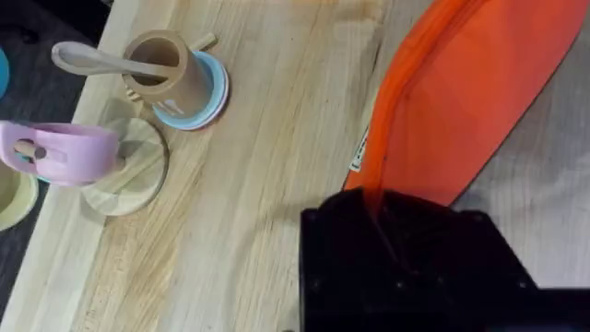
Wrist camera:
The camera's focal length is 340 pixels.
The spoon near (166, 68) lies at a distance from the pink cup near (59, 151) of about 11.0 centimeters.
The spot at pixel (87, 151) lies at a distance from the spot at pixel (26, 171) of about 3.8 centimeters.
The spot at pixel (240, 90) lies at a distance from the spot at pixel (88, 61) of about 12.8 centimeters.
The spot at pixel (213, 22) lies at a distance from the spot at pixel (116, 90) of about 13.0 centimeters.
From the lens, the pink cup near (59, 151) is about 22.1 centimeters away.
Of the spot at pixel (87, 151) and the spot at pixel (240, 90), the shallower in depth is the spot at pixel (87, 151).
